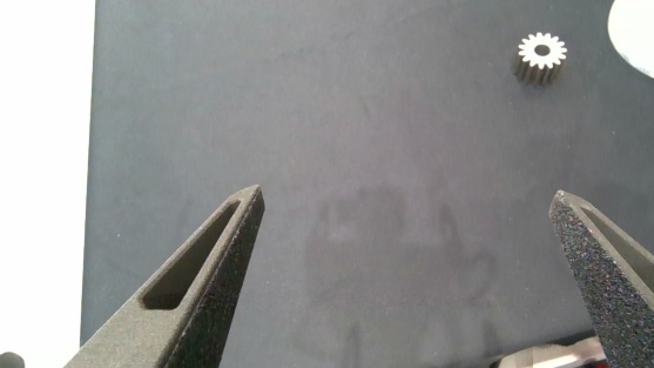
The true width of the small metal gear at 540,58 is 3.8 cm.
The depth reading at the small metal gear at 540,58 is 34.5 cm.
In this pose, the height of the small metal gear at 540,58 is 2.6 cm.
